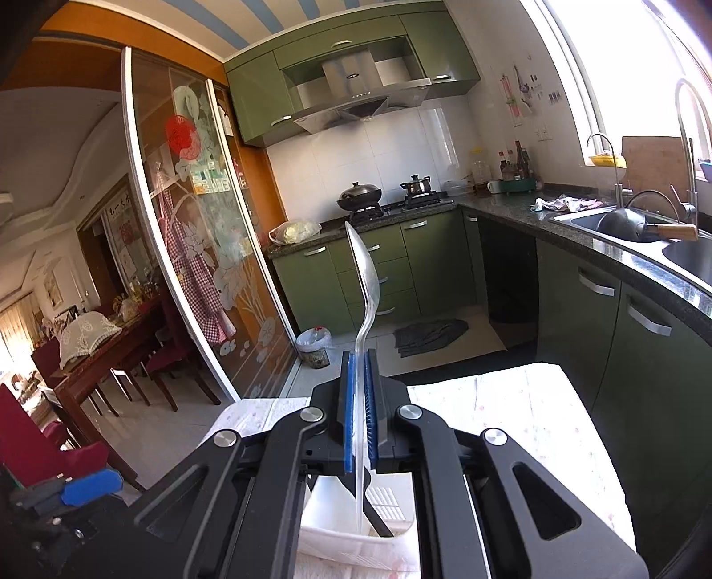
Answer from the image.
In terms of distance from the camera, by what margin does point (367,111) exceed point (498,277) (meters)? Approximately 0.45 m
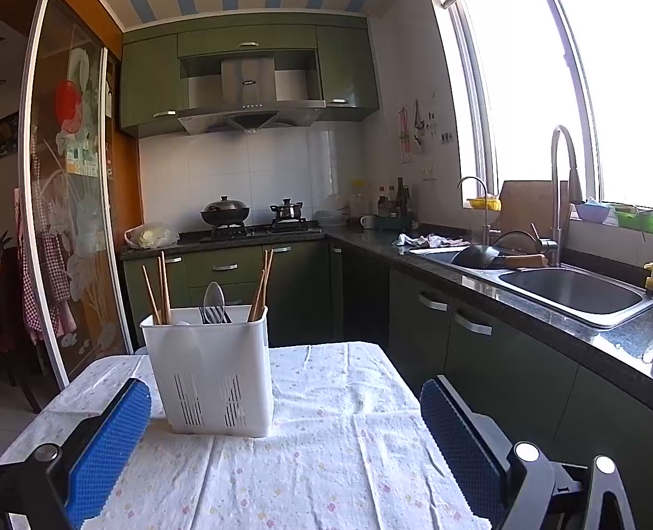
In terms of distance from the camera, by what margin does point (403,311) exceed point (183,441) (meters)? Approximately 0.74 m
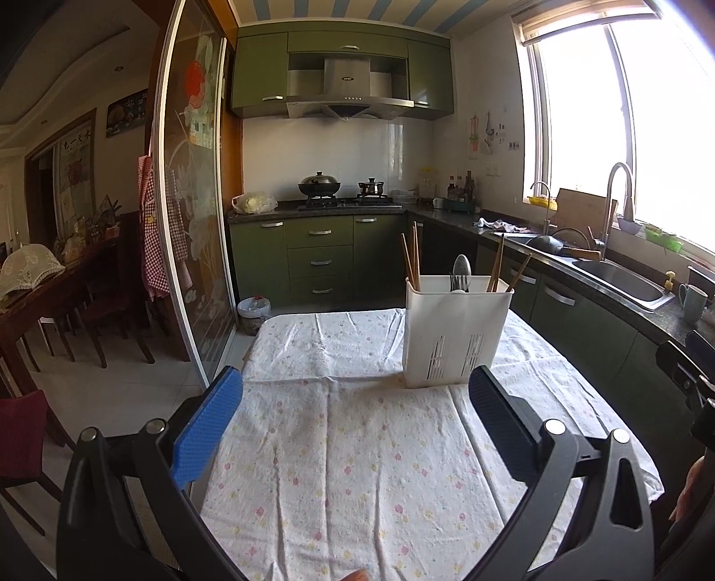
In terms of distance from the camera, by what margin does point (292,177) exceed point (348,64) (meters)? Approximately 0.58 m
